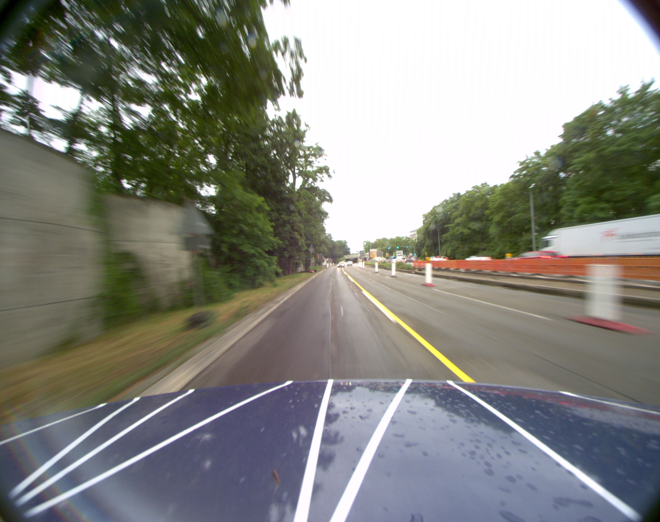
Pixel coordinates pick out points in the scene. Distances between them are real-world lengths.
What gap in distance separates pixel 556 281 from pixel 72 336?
19.4m

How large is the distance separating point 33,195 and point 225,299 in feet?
19.2

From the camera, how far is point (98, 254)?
18.4 ft

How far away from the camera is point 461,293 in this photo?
10.4 m

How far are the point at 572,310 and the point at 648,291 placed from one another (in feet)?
19.1

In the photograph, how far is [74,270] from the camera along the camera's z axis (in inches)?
191

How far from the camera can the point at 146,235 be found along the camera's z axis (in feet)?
25.3

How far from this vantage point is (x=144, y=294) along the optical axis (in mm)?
7532

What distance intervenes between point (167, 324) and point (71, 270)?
2457mm

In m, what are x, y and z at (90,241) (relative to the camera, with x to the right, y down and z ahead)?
(-5.58, -0.51, 5.37)

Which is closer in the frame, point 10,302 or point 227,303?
point 10,302

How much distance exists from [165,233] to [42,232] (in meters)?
4.11

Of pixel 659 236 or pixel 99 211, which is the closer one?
pixel 99 211

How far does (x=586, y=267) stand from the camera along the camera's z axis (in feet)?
40.0

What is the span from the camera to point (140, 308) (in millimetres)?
7490

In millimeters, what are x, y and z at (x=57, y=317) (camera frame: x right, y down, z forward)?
(-5261, 1030, 4447)

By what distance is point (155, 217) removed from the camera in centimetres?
802

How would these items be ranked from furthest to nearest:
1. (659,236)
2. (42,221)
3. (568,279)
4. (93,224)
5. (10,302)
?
(659,236), (568,279), (93,224), (42,221), (10,302)

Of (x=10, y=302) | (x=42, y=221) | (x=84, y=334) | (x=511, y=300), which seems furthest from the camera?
(x=511, y=300)

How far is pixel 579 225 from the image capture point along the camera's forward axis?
77.5 ft

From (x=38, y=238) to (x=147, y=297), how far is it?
146 inches

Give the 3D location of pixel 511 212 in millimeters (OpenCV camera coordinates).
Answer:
(29712, -8367, 38114)

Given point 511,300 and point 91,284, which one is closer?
point 91,284
